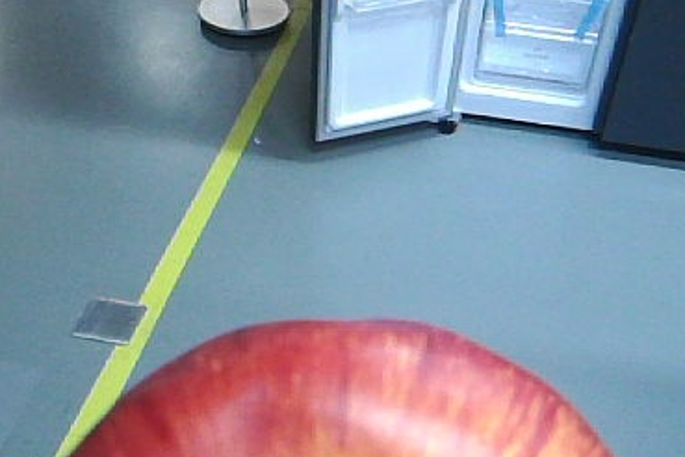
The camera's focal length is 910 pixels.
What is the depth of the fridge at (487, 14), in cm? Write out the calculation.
Actual size ≈ 73.8 cm
Endpoints: (316, 14), (622, 14)
Size in pixels = 622 − 316 = 306 px
Distance = focal length × actual size / size in pixels = 910 × 73.8 / 306 = 219.5 cm
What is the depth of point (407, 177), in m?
2.213
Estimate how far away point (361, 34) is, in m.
2.067
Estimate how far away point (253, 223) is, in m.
2.056
